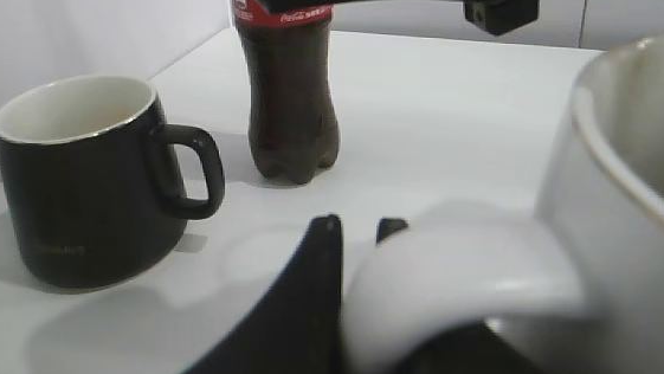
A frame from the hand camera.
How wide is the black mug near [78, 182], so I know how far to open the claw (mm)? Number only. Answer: 105
